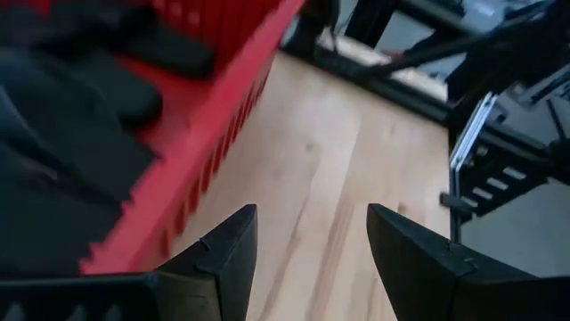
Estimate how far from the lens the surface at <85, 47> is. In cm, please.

I'd estimate 41.1cm.

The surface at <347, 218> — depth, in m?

0.419m or so.

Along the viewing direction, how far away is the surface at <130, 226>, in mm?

Approximately 140mm.

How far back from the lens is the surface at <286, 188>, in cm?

That's 42.0cm.

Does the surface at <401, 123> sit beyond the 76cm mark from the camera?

Nope.

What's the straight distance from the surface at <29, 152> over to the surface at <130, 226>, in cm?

Around 20.9cm.

